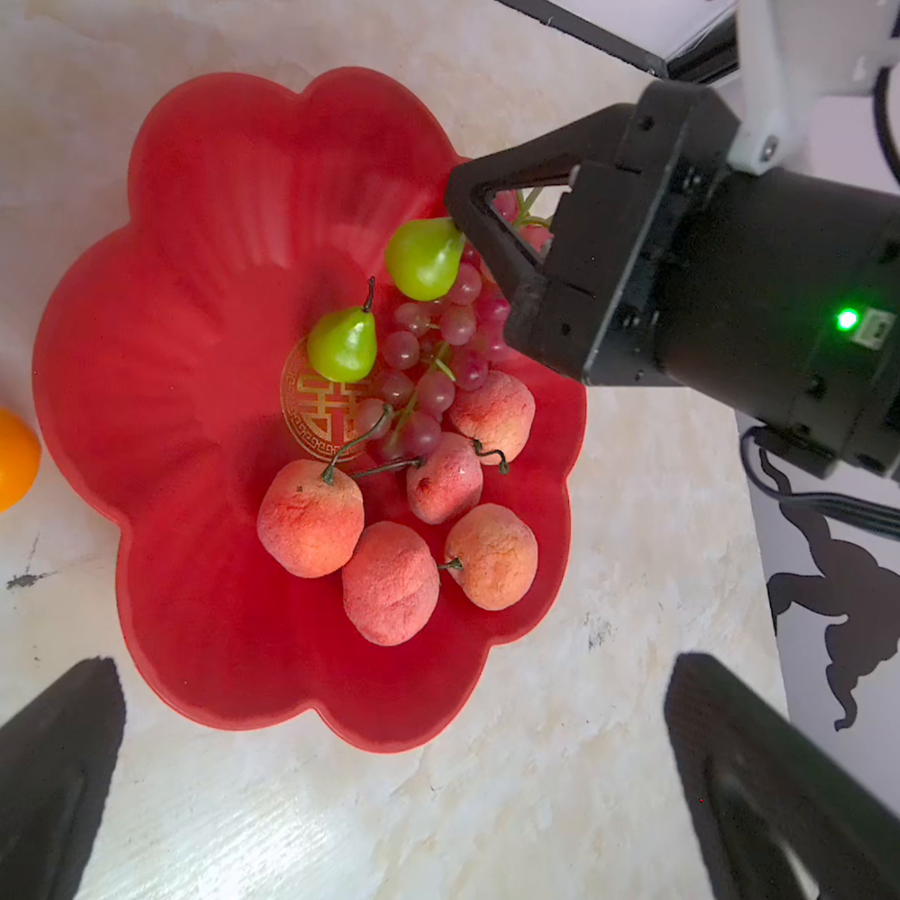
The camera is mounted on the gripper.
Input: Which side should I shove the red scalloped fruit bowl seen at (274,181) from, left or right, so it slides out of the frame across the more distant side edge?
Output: Left.
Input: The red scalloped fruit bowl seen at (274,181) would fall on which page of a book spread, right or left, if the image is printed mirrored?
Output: Right.
